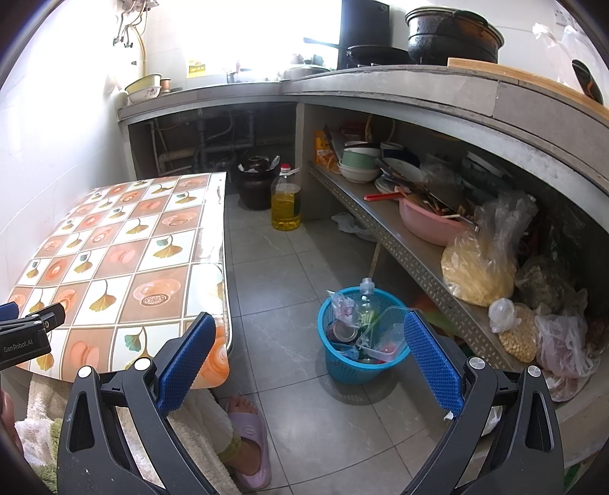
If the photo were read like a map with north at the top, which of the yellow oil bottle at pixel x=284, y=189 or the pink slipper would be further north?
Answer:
the yellow oil bottle
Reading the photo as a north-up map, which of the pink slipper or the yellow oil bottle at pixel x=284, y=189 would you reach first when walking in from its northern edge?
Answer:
the yellow oil bottle
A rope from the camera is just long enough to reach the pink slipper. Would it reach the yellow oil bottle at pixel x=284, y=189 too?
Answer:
no
